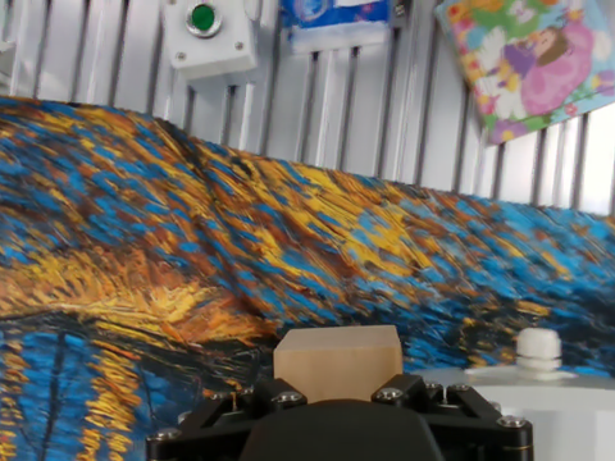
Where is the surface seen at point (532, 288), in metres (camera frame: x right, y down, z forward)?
(0.227, 0.059, 0.573)

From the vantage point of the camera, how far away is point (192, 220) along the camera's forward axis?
1.936 feet

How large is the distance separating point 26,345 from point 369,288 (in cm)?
34.8

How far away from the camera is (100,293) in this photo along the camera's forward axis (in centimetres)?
59.7

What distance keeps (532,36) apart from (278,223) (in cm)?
32.0

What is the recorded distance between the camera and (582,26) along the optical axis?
57.8 centimetres

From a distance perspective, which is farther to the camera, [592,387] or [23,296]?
[23,296]

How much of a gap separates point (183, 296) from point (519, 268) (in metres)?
0.340

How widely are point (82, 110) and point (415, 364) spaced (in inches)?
16.46

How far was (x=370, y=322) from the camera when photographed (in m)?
0.580

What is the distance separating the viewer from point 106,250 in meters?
0.598

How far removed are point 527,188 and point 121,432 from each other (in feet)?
1.560

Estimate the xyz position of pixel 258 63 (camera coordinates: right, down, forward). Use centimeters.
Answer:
(-4.9, -16.6, 58.2)

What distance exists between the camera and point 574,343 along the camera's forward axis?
567 mm

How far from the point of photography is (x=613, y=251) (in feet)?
1.870

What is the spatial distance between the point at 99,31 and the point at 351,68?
265mm

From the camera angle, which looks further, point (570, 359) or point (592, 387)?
point (570, 359)

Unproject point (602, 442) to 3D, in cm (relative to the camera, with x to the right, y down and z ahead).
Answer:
(23.3, 16.7, 44.3)

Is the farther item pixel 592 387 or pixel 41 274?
pixel 41 274

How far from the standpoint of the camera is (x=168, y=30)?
1.776 feet

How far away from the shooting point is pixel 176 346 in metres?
0.588
